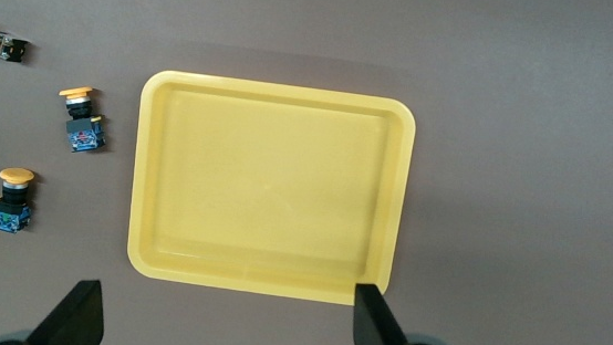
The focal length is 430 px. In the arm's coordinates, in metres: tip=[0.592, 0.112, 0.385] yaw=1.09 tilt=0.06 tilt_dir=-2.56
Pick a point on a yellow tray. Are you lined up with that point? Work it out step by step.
Yellow tray: pixel (270, 186)
Going straight down, the gripper lands at: (265, 157)
Gap right in the picture ~ 0.006 m
Gap up in the picture ~ -0.037 m
Picture right, in the arm's axes = (cos(yaw), sin(yaw)) = (cos(1.09), sin(1.09)) = (0.462, 0.887)
Picture up, in the arm's axes = (-sin(yaw), cos(yaw)) = (-0.887, 0.462)
Move = gap right * picture right + gap up * picture up = 0.006 * (0.462, 0.887) + (-0.037) * (-0.887, 0.462) = (0.036, -0.012) m
Goal = tip + move = (0.592, 0.112) + (0.036, -0.012) = (0.628, 0.100) m
Distance to move = sqrt(0.036**2 + (-0.012)**2) = 0.038 m
Lined up (within 0.02 m)? 0.038 >= 0.02, so no
